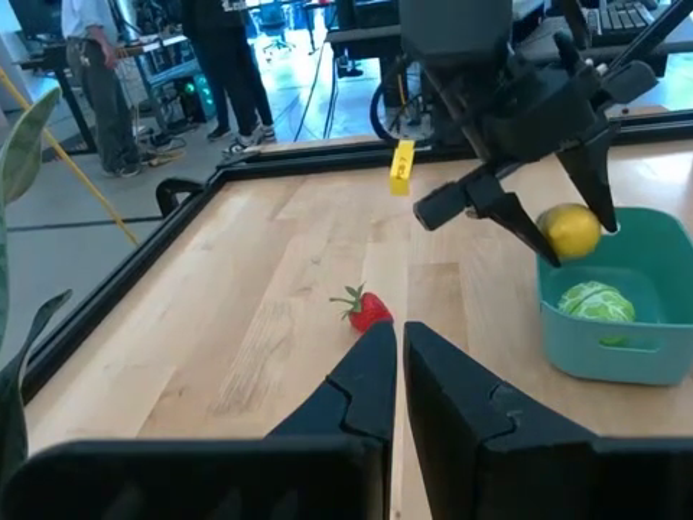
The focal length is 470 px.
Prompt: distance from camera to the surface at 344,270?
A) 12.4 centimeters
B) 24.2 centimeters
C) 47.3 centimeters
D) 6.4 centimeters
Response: C)

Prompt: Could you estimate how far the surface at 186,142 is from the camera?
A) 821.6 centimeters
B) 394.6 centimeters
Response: B)

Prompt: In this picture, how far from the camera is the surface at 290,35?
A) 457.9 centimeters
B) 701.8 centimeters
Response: A)

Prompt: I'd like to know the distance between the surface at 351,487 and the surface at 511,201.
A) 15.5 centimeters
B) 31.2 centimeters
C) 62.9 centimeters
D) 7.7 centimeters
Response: B)

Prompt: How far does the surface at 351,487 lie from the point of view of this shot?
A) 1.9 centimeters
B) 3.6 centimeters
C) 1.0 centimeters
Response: B)

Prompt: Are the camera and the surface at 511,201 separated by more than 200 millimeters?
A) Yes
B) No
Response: A)

